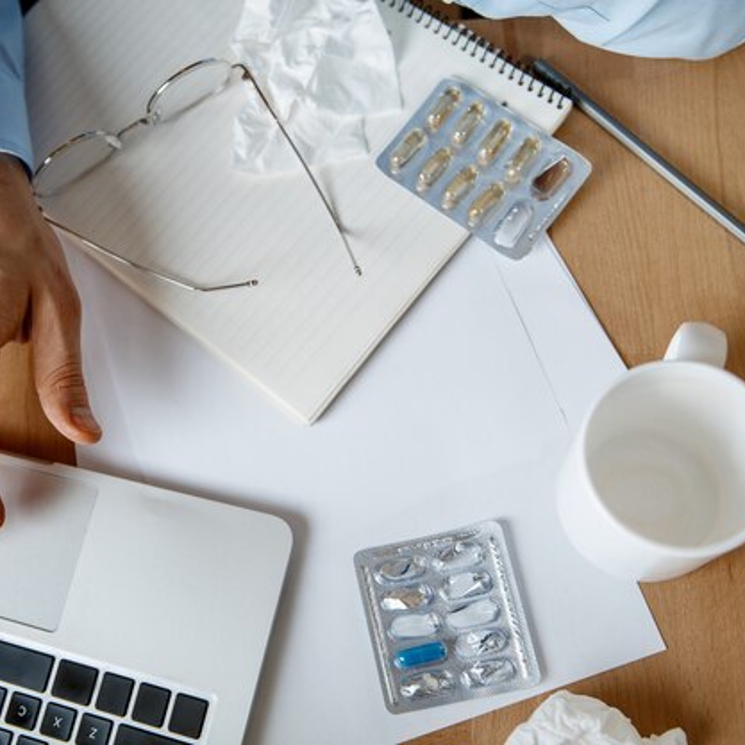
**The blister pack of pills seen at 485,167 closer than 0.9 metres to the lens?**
Yes

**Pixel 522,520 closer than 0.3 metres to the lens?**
No

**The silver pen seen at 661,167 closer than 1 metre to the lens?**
Yes

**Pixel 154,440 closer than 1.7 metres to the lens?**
Yes

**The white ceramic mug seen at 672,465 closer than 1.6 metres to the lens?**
Yes

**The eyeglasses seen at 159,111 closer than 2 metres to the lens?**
Yes

